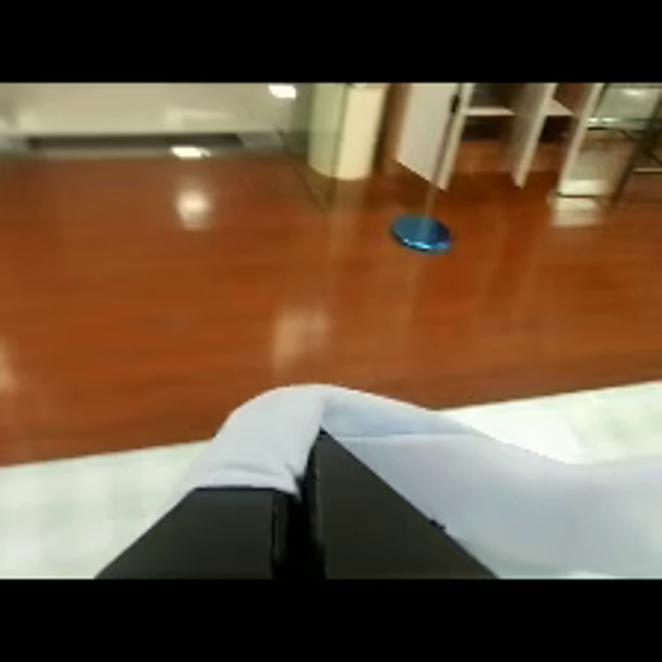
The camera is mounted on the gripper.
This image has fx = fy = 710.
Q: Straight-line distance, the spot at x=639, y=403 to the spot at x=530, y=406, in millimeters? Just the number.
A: 179
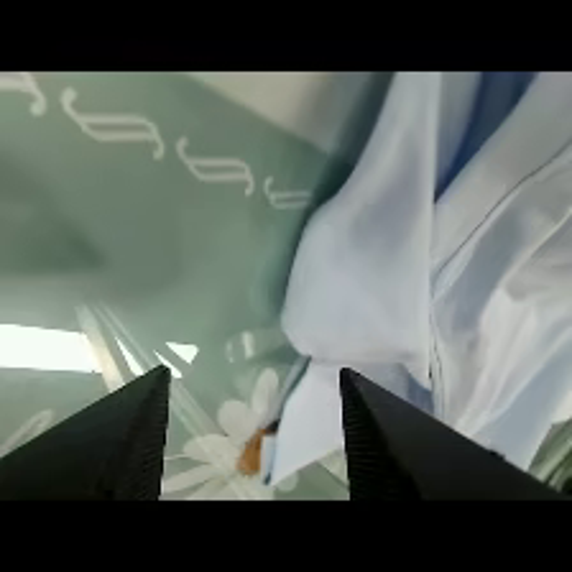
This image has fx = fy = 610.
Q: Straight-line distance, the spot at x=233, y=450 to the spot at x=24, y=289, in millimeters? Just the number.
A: 143
